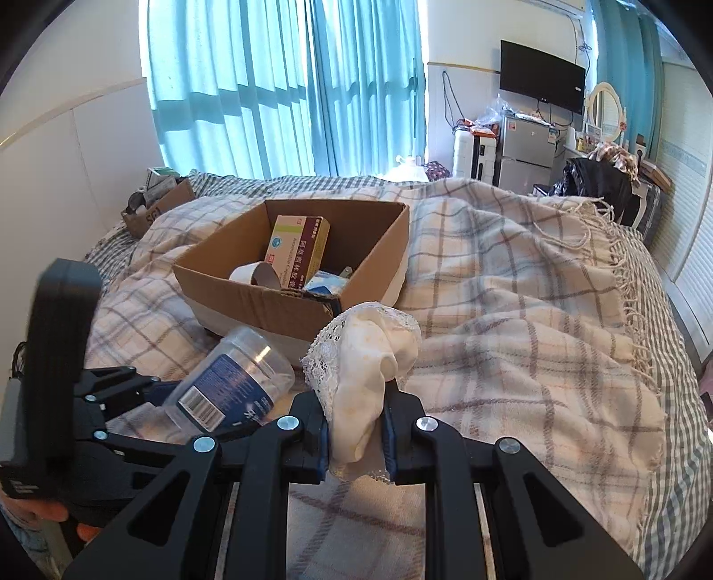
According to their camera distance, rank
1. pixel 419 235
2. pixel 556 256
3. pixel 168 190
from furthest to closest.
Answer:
pixel 168 190 → pixel 419 235 → pixel 556 256

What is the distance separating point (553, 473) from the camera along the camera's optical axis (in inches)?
3.58

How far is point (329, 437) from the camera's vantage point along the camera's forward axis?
78mm

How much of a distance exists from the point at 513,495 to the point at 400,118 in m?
2.438

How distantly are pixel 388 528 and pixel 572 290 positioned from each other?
276mm

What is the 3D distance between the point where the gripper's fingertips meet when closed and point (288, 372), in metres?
0.079

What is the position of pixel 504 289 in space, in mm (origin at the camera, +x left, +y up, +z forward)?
(-161, 11, 270)

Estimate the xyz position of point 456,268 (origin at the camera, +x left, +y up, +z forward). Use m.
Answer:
(-0.130, 0.040, 0.338)

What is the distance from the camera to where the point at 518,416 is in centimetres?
12.8

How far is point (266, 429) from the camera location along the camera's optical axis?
0.236 feet

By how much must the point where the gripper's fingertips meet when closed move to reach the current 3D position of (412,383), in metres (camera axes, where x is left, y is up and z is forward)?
(-0.041, -0.026, 0.067)

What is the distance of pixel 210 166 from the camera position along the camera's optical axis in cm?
107.5

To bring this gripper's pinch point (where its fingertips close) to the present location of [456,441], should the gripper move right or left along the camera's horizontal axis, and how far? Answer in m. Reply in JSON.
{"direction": "right", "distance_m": 0.027}

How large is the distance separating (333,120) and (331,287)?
89.91 inches

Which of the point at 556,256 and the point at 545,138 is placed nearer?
the point at 556,256

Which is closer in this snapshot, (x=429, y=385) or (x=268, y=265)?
(x=429, y=385)

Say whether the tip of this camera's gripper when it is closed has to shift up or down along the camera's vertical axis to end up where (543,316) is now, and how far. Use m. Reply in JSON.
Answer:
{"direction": "up", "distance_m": 0.022}

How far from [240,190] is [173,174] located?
0.250 m

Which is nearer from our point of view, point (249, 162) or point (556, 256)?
point (556, 256)

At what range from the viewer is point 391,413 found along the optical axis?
0.082 meters

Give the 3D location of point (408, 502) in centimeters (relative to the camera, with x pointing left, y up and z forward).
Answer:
(-2.4, -9.5, 10.2)

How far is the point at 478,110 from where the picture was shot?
1.571 metres

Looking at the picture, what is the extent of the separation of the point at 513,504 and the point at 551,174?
7.229ft

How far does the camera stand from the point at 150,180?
0.581m

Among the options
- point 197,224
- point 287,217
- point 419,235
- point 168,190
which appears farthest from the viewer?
point 168,190

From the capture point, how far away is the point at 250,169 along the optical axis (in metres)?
1.364

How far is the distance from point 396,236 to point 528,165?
1831 mm
